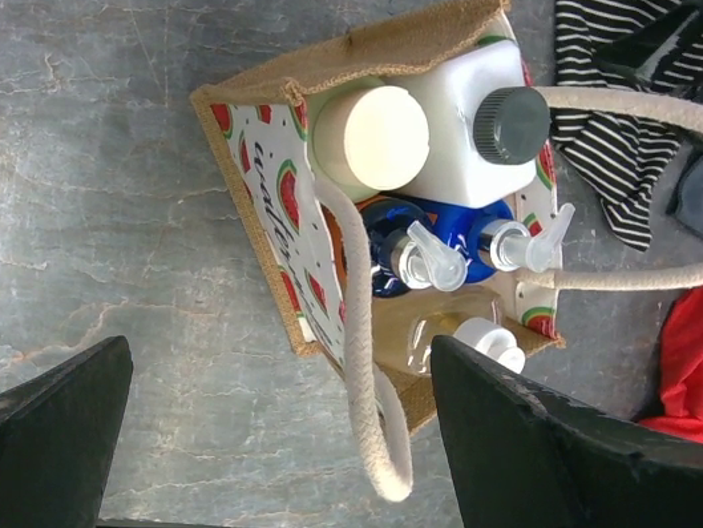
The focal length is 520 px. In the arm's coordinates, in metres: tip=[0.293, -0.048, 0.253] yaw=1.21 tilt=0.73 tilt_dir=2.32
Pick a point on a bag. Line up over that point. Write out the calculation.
Bag: at (253, 115)
Where the gripper would land: (155, 230)
Gap right in the image ≈ 0.048 m
Gap up in the image ≈ 0.074 m
Image right, in the arm's axes = (cos(yaw), sin(yaw)) = (cos(1.21), sin(1.21)) = (0.353, 0.936)
Image up, in the arm's axes = (-sin(yaw), cos(yaw)) = (-0.936, 0.353)
Move = gap right · image right + gap up · image up = 0.048 · (0.353, 0.936) + 0.074 · (-0.936, 0.353) = (-0.052, 0.071) m
Target = tip + move = (0.293, -0.048) + (-0.052, 0.071) = (0.241, 0.023) m
Length of the move = √((-0.052)² + 0.071²) = 0.088 m
Lined up to begin with (within 0.02 m)? 0.088 ≥ 0.02, so no
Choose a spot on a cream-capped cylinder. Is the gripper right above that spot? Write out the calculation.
Cream-capped cylinder: at (371, 132)
Where the gripper would land: (155, 230)
Gap right in the image ≈ 0.077 m
Gap up in the image ≈ 0.061 m
Image right, in the arm's axes = (cos(yaw), sin(yaw)) = (cos(1.21), sin(1.21)) = (0.353, 0.936)
Image up, in the arm's axes = (-sin(yaw), cos(yaw)) = (-0.936, 0.353)
Move = gap right · image right + gap up · image up = 0.077 · (0.353, 0.936) + 0.061 · (-0.936, 0.353) = (-0.030, 0.094) m
Target = tip + move = (0.293, -0.048) + (-0.030, 0.094) = (0.263, 0.046) m
Length of the move = √((-0.030)² + 0.094²) = 0.099 m
Lined up (within 0.02 m)? 0.099 ≥ 0.02, so no
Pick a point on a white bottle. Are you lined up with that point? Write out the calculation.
White bottle: at (488, 121)
Where the gripper would land: (155, 230)
Gap right in the image ≈ 0.128 m
Gap up in the image ≈ 0.066 m
Image right, in the arm's axes = (cos(yaw), sin(yaw)) = (cos(1.21), sin(1.21)) = (0.353, 0.936)
Image up, in the arm's axes = (-sin(yaw), cos(yaw)) = (-0.936, 0.353)
Move = gap right · image right + gap up · image up = 0.128 · (0.353, 0.936) + 0.066 · (-0.936, 0.353) = (-0.017, 0.143) m
Target = tip + move = (0.293, -0.048) + (-0.017, 0.143) = (0.276, 0.095) m
Length of the move = √((-0.017)² + 0.143²) = 0.144 m
Lined up (within 0.02 m)? 0.144 ≥ 0.02, so no
